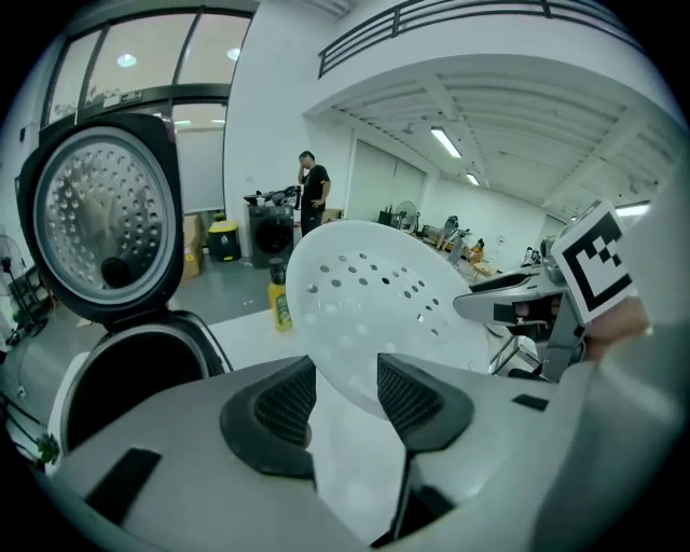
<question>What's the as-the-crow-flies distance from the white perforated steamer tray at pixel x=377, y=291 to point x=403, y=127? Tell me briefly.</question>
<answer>Roughly 3.93 meters in a straight line.</answer>
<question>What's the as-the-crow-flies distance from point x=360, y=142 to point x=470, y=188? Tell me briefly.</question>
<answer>Roughly 3.78 meters in a straight line.</answer>
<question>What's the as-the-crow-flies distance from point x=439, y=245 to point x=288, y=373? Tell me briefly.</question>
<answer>Roughly 5.86 meters in a straight line.</answer>
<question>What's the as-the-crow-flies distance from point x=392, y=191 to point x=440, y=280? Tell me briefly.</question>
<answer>Roughly 4.68 meters in a straight line.</answer>
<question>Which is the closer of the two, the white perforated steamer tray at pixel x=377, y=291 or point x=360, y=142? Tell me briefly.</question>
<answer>Closer: the white perforated steamer tray at pixel x=377, y=291</answer>
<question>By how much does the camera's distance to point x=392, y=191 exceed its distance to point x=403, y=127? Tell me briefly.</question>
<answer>Estimated 1.60 meters.</answer>
